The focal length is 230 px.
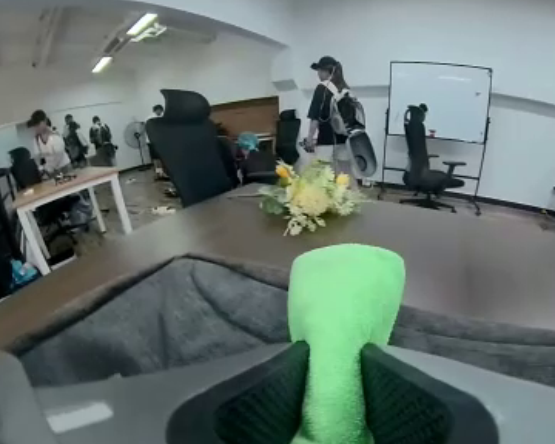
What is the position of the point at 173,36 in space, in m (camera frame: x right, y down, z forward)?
(-2.244, -3.608, 3.959)

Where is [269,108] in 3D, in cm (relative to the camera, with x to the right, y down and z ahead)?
(-20.0, -191.9, 383.7)

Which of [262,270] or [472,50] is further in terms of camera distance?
[472,50]

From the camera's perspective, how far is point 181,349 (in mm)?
149

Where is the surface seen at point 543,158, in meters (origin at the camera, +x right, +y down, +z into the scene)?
(3.160, -0.858, 1.640)

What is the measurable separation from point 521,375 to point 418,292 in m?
0.165

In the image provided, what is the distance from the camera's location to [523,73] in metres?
1.471

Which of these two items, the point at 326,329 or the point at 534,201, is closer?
the point at 326,329

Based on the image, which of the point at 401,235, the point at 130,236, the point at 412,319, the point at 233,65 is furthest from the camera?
the point at 233,65

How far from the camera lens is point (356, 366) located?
3.44 inches

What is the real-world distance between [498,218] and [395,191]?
138.0 cm

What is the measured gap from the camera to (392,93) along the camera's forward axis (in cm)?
236.0

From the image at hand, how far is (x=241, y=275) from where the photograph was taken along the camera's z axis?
0.683 feet

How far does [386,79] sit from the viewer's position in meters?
2.554

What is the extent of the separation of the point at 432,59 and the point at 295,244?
3229 mm

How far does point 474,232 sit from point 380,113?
10.117 ft

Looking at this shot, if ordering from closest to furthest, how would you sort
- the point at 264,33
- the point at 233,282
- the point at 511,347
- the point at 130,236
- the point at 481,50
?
the point at 511,347
the point at 233,282
the point at 130,236
the point at 481,50
the point at 264,33

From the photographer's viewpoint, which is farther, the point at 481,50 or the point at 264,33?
the point at 264,33

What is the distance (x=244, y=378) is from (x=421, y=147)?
2.328m

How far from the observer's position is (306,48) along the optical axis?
3.003 metres

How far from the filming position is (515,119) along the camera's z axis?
173.7 cm

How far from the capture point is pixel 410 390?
0.055m

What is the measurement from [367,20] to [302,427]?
12.282 feet
